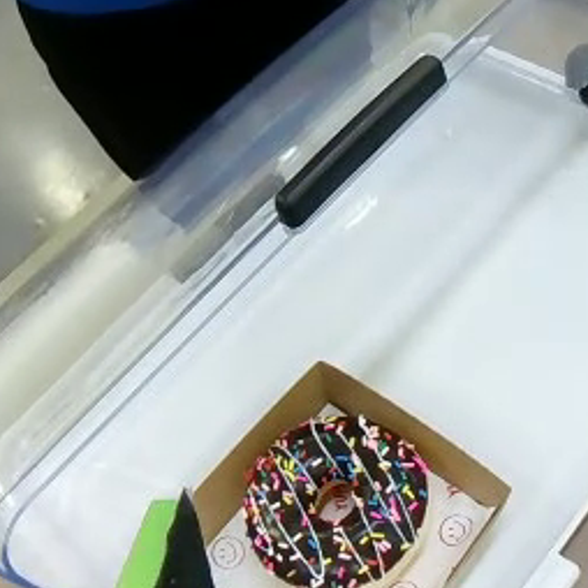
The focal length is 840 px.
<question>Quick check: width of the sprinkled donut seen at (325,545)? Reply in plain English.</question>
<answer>I'd say 9.2 centimetres.</answer>
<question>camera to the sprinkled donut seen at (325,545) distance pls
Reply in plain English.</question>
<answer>Maybe 38.1 centimetres.</answer>
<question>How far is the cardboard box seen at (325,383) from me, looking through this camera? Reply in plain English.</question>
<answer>Looks like 44.6 centimetres.</answer>
